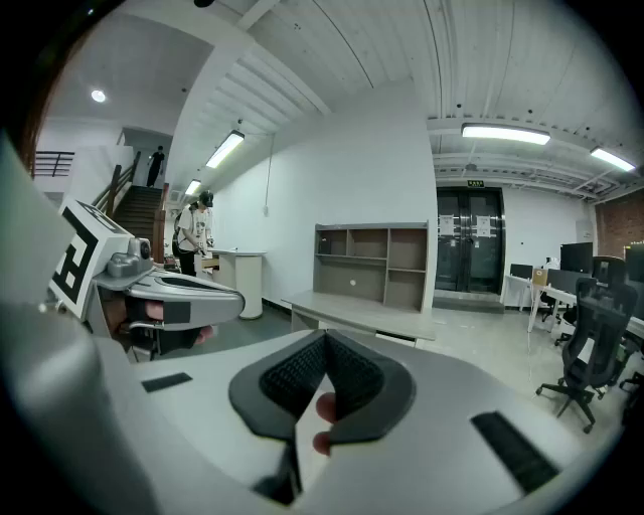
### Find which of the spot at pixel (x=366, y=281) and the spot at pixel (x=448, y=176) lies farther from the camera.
The spot at pixel (x=448, y=176).

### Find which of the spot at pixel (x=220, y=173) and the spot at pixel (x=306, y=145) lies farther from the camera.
The spot at pixel (x=220, y=173).

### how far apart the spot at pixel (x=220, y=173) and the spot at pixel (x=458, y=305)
6.20 meters.

